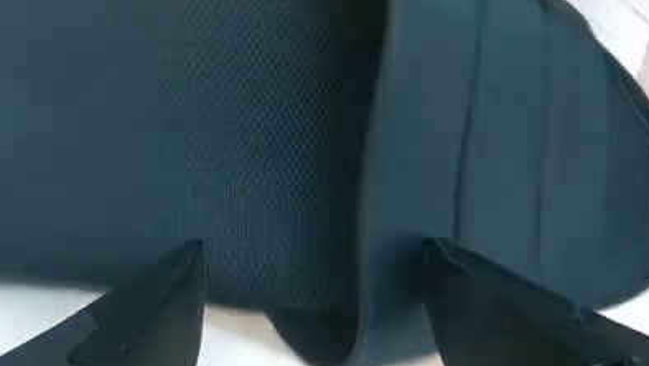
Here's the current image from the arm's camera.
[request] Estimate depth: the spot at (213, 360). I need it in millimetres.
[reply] 155 millimetres
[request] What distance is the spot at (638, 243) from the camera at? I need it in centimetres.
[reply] 16.9 centimetres
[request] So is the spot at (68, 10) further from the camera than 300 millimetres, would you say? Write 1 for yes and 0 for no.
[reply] 0
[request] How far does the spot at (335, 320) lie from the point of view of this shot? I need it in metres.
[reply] 0.127 metres
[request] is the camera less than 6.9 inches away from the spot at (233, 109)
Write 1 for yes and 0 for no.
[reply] 1
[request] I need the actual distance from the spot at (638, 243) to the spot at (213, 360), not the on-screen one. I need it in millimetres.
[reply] 130 millimetres
